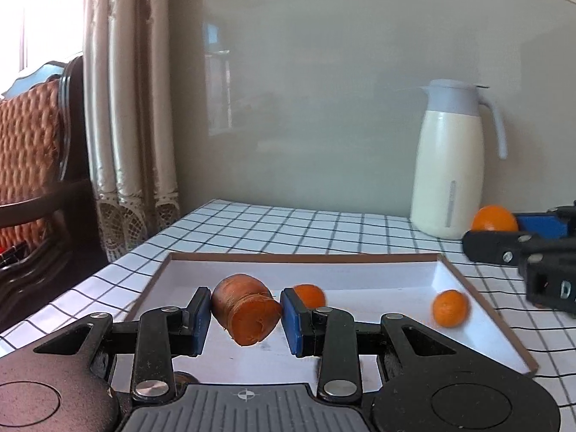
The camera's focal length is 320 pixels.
(1) Give me the width of the carrot stub at pixel (243, 304), please. [centimeters] Tell me briefly.
Solution: Best guess: 3.2 cm.
(2) Guess how far the cream thermos jug at pixel (450, 157) is from the lens. [centimeters] Answer in a sentence.
Solution: I'd say 43.6 cm.
